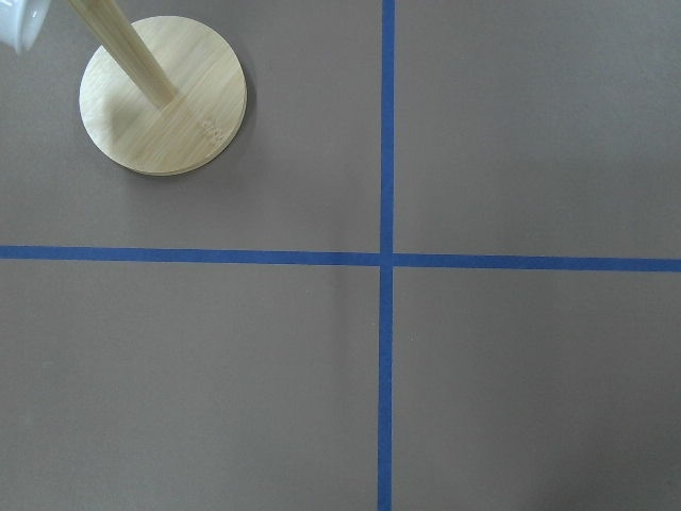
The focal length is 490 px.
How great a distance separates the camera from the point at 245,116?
0.390 metres

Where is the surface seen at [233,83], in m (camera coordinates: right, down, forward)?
(-0.083, -0.134, 0.380)

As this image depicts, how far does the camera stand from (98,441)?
0.361 meters

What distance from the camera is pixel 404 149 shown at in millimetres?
387

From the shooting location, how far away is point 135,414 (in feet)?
1.192

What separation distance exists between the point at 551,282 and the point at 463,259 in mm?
68

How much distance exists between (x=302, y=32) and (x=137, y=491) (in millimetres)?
371

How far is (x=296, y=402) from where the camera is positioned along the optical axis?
1.194 ft

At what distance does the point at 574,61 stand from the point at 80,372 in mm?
451

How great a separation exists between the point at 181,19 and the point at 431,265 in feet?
0.893

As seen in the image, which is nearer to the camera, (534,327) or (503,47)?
(534,327)

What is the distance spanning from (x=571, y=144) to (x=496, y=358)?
0.580 ft

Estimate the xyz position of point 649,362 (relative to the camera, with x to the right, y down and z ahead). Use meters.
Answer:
(0.229, 0.077, 0.367)

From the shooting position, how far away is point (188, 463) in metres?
0.359

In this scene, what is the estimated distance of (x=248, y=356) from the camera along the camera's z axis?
368 mm

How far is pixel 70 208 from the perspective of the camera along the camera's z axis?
0.382m

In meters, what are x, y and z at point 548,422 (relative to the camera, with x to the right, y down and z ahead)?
(0.152, 0.120, 0.362)

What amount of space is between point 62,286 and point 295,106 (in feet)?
0.740

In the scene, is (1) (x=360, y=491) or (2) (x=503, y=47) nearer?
(1) (x=360, y=491)

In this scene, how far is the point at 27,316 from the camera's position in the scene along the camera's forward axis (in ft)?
1.221
